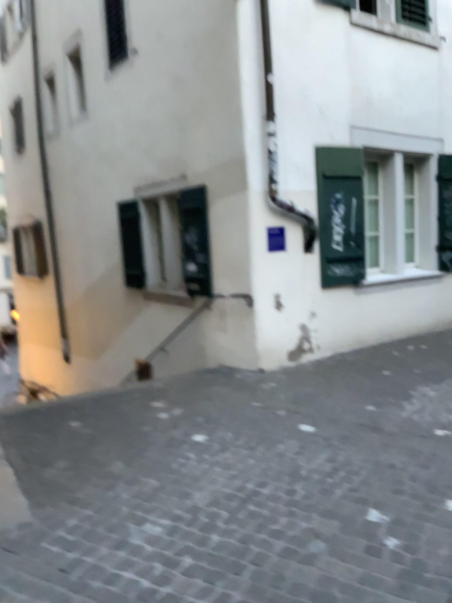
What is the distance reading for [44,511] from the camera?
2.79 meters

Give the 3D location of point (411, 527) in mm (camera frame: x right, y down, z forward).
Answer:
(930, 1157, 2512)

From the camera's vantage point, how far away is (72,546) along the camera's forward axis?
7.95 ft

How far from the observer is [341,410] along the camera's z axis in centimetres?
424

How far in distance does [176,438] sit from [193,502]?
99 cm

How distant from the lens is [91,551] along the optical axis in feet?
7.79

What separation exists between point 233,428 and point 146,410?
3.27ft

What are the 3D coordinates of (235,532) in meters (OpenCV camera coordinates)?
(0.05, 1.16, 2.48)

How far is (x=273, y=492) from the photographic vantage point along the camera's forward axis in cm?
287

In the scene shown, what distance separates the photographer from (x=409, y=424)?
391 centimetres

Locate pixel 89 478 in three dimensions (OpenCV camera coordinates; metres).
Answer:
(-0.85, 1.15, 3.18)

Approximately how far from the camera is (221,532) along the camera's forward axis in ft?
8.16

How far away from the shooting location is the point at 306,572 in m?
2.17

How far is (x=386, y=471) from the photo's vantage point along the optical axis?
10.2 ft
